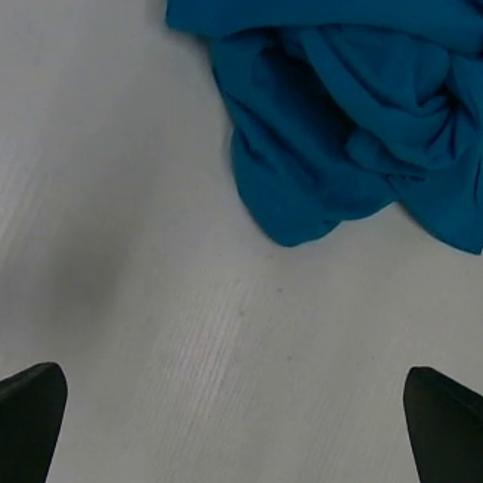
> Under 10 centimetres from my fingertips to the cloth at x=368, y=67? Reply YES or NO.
NO.
